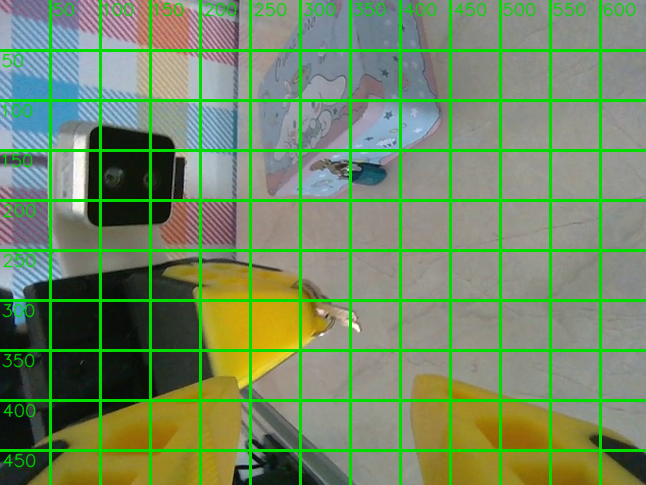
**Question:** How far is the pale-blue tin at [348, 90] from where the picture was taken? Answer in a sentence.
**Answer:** The camera sees the pale-blue tin at [348, 90] at a depth of 28.9 centimetres.

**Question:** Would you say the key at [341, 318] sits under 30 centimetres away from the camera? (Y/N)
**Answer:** Y.

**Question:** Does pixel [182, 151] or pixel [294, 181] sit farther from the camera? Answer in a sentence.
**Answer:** Given pixel [182, 151] and pixel [294, 181], the farther one from the lens is pixel [182, 151].

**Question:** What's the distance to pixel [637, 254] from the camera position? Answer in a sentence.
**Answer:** From the lens, pixel [637, 254] is about 20.1 centimetres away.

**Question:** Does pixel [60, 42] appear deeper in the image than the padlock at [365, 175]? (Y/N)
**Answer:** Y.

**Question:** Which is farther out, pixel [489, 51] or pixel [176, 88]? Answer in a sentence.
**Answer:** Given pixel [489, 51] and pixel [176, 88], the farther one from the lens is pixel [176, 88].

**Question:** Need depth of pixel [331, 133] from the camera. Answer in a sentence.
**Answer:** From the viewpoint of this photo, pixel [331, 133] is 30.8 centimetres away.

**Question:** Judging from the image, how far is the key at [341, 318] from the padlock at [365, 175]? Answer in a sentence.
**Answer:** The direct distance between the key at [341, 318] and the padlock at [365, 175] works out to 24.3 centimetres.

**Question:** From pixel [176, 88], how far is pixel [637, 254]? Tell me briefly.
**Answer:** Straight-line distance, pixel [176, 88] to pixel [637, 254]: 73.6 centimetres.

